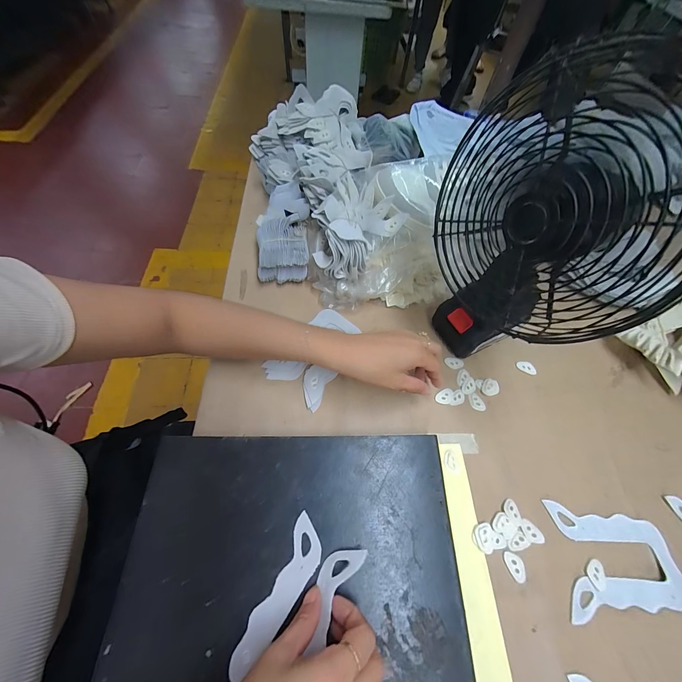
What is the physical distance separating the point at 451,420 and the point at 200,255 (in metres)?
1.442

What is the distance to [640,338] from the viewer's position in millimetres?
385

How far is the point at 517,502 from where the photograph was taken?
0.325 meters

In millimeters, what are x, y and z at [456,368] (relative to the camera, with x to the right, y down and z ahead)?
(160, 38, 402)

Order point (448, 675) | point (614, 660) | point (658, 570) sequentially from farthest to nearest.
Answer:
1. point (658, 570)
2. point (614, 660)
3. point (448, 675)

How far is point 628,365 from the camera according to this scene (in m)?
0.425

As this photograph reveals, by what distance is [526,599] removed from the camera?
0.284 meters

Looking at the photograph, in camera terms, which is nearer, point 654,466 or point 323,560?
point 323,560

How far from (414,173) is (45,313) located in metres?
0.448

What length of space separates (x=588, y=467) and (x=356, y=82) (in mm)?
2220

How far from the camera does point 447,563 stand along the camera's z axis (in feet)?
0.903

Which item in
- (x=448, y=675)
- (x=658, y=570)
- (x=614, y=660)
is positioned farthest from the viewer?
(x=658, y=570)

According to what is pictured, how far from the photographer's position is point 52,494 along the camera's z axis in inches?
8.66

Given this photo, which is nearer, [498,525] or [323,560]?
[323,560]

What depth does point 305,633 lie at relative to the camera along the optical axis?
0.730 ft

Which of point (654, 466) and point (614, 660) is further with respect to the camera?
point (654, 466)

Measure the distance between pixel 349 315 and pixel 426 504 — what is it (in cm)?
25.6

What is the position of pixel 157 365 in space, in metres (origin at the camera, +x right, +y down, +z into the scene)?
(-0.739, 0.100, 1.168)

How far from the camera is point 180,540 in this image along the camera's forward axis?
10.72 inches

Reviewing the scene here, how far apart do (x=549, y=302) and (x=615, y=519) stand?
10.16 inches

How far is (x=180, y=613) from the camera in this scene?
0.818 feet

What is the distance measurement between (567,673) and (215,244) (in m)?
1.667

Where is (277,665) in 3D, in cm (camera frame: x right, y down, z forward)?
(-4.3, 21.9, 19.5)
